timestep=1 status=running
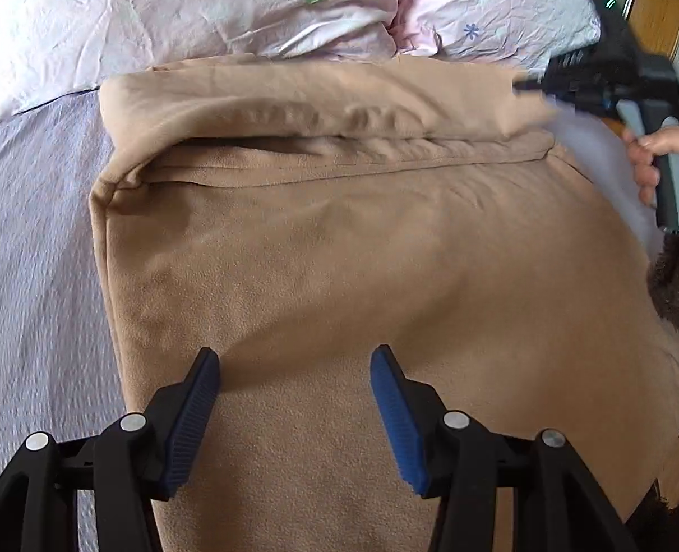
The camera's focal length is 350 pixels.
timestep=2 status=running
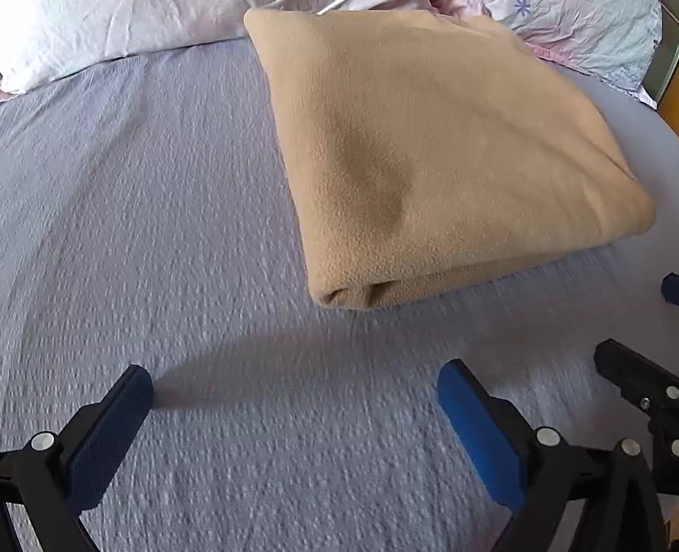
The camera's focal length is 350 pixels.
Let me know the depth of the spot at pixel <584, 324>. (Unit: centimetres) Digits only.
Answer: 14.7
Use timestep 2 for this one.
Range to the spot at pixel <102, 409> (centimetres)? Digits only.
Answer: 7.4
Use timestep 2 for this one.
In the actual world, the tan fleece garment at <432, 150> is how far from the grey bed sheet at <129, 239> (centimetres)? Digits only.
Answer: 13.9
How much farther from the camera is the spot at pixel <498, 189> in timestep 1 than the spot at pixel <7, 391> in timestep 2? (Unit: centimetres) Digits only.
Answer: 13.9
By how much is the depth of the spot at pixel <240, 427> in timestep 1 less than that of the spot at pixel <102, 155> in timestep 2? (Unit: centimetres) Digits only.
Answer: 5.3
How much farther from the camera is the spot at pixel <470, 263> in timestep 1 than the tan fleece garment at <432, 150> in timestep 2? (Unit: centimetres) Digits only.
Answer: 4.6
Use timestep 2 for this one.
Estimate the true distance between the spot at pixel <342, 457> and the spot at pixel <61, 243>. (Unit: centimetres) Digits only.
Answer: 16.5
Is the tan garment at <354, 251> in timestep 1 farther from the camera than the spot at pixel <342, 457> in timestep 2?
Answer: yes
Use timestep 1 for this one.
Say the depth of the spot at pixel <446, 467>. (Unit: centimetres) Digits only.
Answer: 6.8
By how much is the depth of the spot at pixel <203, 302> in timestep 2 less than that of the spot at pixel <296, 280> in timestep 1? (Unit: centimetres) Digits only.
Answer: 2.7
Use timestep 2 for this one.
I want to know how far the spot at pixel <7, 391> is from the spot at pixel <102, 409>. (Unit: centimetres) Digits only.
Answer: 8.2
